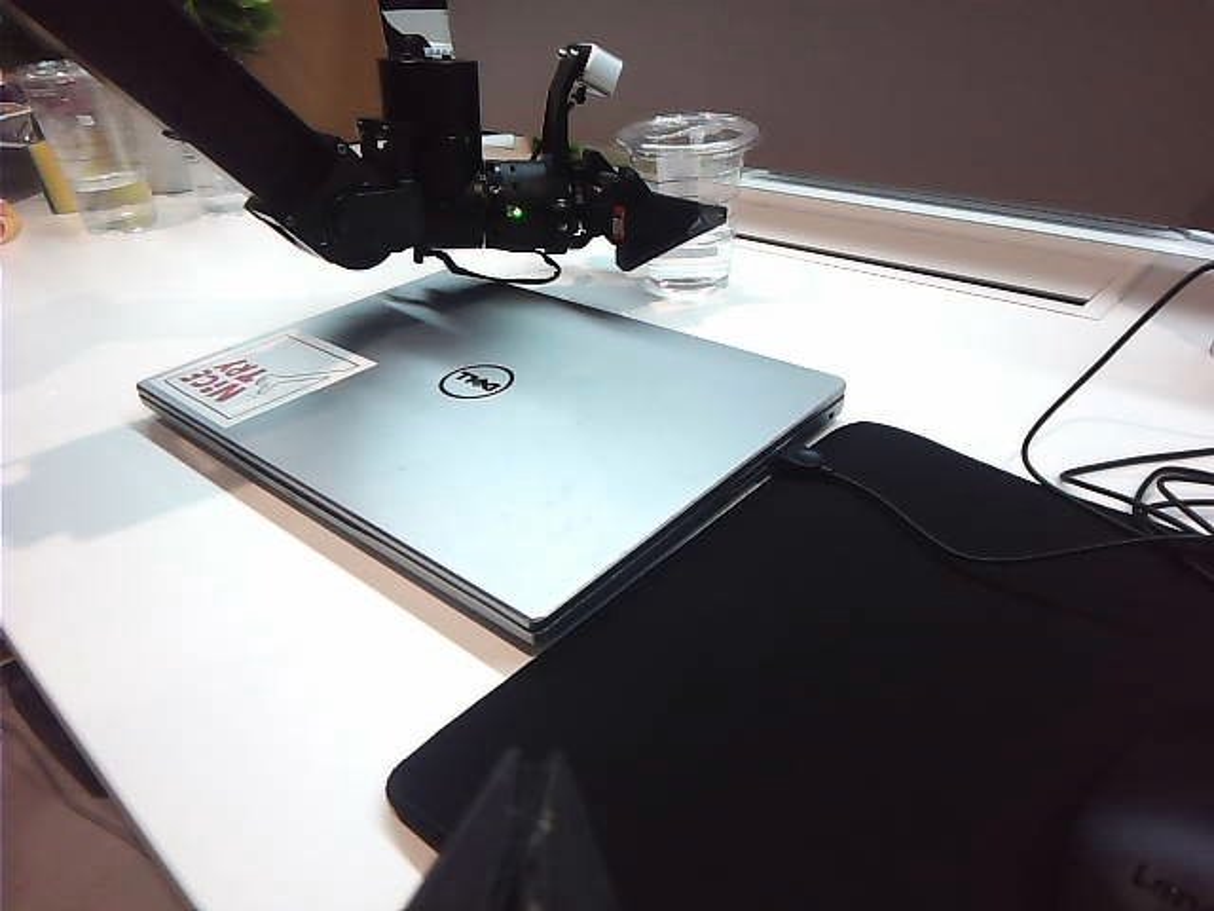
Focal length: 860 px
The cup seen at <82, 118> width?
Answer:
approximately 6.8 centimeters
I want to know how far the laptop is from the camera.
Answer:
approximately 40.9 centimeters
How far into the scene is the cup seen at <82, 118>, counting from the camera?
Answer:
approximately 78.9 centimeters
